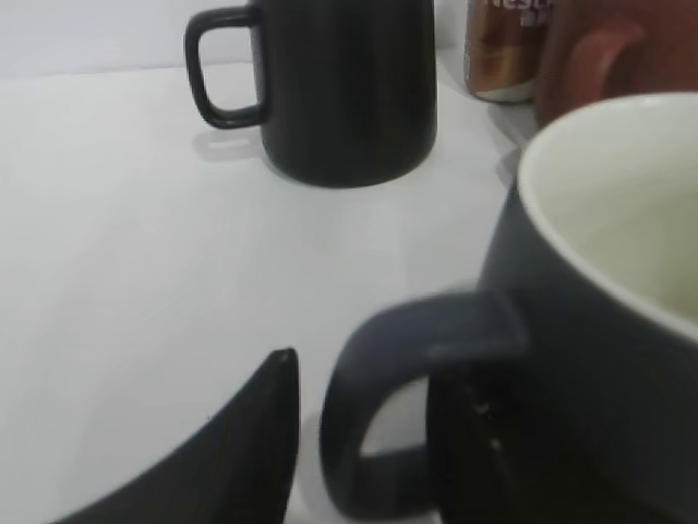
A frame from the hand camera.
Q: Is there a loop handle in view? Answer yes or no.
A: yes
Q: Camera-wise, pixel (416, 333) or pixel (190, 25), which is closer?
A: pixel (416, 333)
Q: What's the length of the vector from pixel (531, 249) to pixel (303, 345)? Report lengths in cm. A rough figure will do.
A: 10 cm
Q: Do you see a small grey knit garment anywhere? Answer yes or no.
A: no
